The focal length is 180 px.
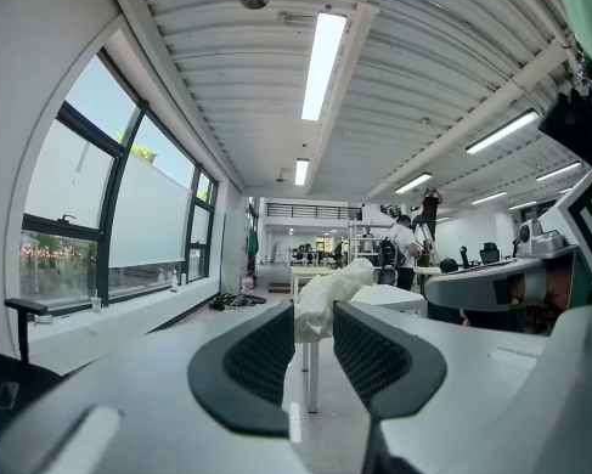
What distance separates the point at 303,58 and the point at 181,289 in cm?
330.8

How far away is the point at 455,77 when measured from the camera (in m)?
1.073

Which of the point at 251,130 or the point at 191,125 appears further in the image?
the point at 251,130

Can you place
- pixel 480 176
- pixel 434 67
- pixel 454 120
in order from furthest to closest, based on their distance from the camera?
pixel 480 176 > pixel 454 120 > pixel 434 67

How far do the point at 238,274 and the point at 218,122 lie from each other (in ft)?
9.562

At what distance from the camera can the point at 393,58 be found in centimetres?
110.9

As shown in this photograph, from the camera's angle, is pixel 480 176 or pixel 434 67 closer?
pixel 434 67

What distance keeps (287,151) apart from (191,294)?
9.648ft

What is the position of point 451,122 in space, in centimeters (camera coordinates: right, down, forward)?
(221.1, -158.7, 175.8)

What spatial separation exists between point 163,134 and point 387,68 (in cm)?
284.1

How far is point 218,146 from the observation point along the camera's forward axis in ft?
9.526

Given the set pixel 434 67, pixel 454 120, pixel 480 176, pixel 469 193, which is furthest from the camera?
pixel 469 193

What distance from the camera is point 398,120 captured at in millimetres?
2013

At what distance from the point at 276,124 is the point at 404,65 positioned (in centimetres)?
182.7

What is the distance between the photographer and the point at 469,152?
187.1 cm

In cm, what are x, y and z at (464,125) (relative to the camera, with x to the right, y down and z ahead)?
(233.8, -148.5, 163.8)

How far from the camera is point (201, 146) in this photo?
8.137 ft

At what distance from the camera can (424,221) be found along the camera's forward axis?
368.4cm

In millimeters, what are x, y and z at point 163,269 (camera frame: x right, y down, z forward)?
(-1966, 519, 2446)

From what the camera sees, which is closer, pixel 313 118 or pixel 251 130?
pixel 313 118

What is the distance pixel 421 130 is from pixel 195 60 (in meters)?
3.103

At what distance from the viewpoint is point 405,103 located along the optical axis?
1.668 meters

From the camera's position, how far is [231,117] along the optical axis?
220.8 cm
